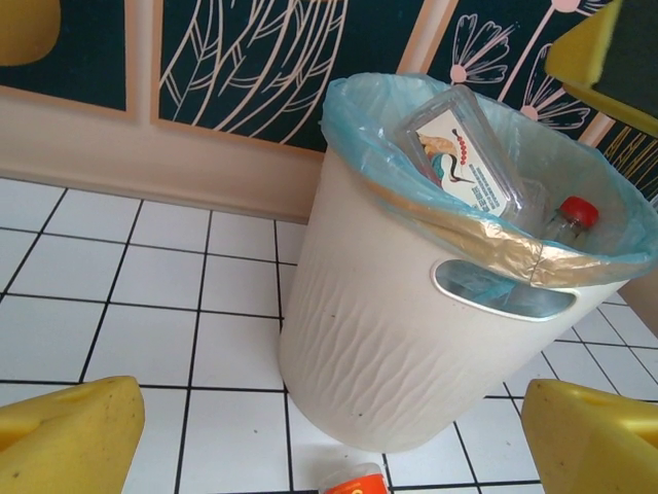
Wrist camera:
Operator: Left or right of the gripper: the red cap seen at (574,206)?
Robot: right
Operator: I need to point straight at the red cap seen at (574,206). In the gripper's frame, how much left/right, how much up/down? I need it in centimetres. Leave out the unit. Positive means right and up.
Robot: [21.3, -5.1]
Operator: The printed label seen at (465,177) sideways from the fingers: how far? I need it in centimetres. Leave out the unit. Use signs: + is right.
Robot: 8.4
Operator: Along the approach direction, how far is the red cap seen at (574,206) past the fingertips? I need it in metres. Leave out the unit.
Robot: 0.265
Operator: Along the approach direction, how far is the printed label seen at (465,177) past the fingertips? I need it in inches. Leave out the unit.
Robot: 7.1
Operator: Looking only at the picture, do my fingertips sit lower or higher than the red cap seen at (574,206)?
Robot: lower
